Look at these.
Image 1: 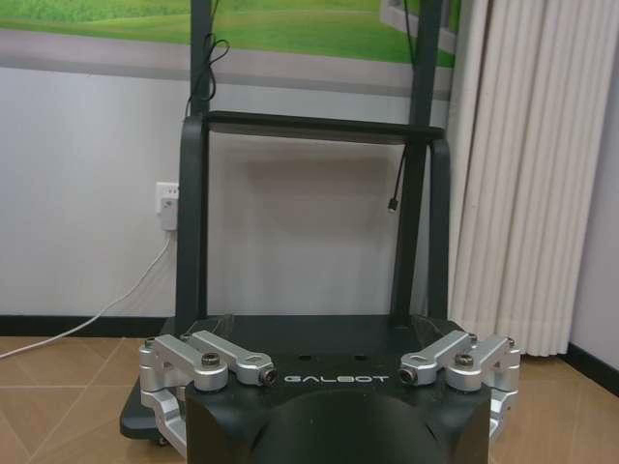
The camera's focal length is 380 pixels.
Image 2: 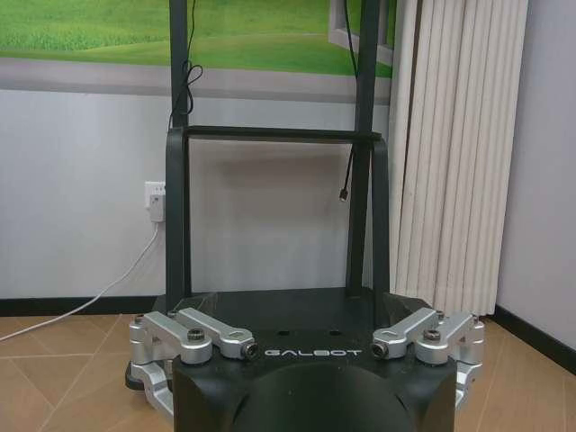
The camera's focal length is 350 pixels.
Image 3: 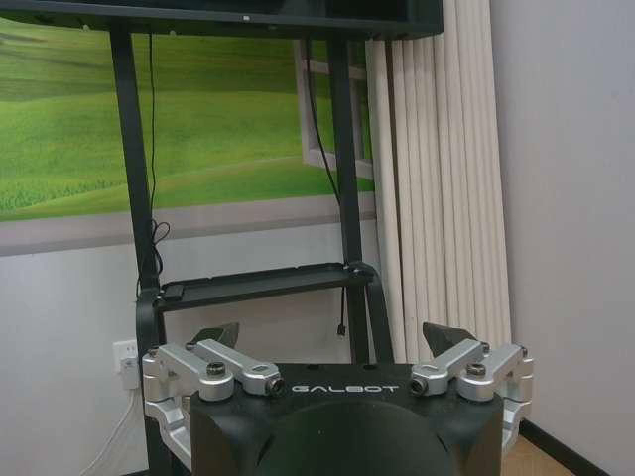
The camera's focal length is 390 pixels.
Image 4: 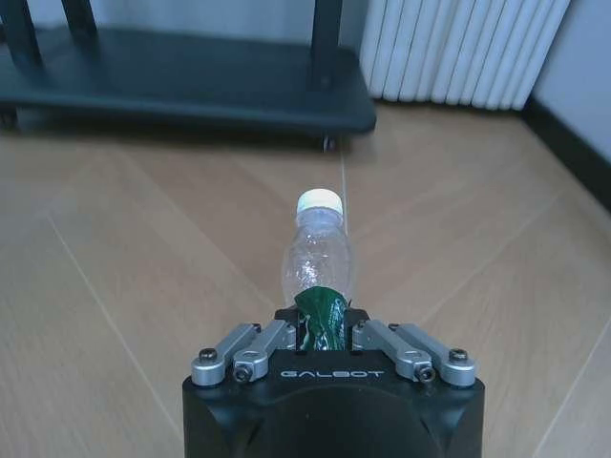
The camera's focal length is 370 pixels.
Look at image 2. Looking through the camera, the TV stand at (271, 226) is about 1164 millimeters away.
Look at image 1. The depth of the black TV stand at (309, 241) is 1060 millimeters.
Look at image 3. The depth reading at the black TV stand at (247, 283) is 911 millimeters.
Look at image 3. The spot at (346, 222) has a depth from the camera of 1045 millimeters.
